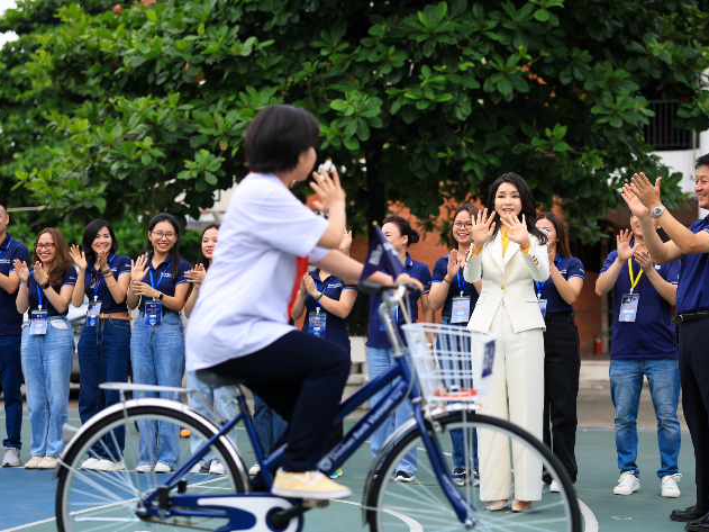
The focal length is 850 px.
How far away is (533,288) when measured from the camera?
18.0 feet

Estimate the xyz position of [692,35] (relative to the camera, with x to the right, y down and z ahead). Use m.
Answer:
(4.17, -2.84, 10.56)

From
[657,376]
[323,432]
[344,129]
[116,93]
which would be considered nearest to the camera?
[323,432]

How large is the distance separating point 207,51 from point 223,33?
0.27m

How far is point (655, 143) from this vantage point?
65.6ft

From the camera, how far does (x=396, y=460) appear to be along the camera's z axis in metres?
3.43

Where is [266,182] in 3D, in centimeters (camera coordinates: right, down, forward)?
(-35, -33, 337)

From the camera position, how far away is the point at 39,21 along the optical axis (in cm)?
2365

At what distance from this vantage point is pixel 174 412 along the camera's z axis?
11.6ft

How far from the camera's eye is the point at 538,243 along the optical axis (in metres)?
5.44

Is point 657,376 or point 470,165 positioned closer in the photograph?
point 657,376

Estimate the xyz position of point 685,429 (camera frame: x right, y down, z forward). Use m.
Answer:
(3.87, 1.90, 10.01)

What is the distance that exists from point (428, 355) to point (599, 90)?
7.26 meters

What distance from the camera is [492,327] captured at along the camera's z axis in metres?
5.43

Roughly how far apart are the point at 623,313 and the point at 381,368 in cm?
192

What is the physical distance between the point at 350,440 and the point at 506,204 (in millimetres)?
2477

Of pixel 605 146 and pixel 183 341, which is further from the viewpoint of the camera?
pixel 605 146

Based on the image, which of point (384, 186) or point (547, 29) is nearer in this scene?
point (547, 29)

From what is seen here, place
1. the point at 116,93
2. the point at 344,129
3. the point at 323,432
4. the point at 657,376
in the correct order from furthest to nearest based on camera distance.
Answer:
the point at 116,93, the point at 344,129, the point at 657,376, the point at 323,432

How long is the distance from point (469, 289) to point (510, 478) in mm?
2280

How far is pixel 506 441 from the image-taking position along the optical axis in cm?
347

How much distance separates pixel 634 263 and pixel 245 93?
4.98m

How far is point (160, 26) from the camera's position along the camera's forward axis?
10141 mm
